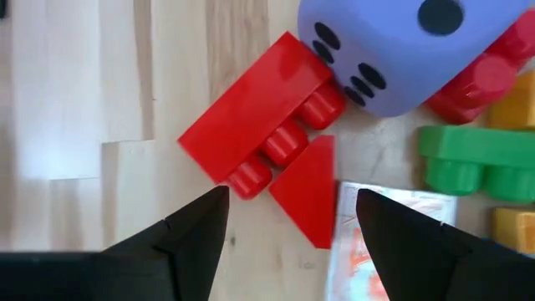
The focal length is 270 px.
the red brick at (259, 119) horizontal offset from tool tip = Left: 1.6 cm
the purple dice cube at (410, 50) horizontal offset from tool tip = Right: 4.6 cm
